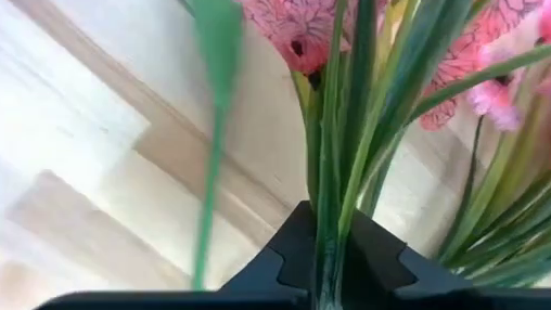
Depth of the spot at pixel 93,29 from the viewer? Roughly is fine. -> 14 cm
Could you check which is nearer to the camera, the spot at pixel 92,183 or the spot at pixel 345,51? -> the spot at pixel 345,51
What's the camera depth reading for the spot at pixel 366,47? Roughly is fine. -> 9 cm
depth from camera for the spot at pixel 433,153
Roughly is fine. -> 15 cm
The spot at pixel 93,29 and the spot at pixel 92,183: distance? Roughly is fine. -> 6 cm
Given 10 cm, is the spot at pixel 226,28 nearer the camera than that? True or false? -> false
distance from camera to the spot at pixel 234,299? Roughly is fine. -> 3 cm
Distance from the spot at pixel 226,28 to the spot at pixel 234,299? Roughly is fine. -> 13 cm
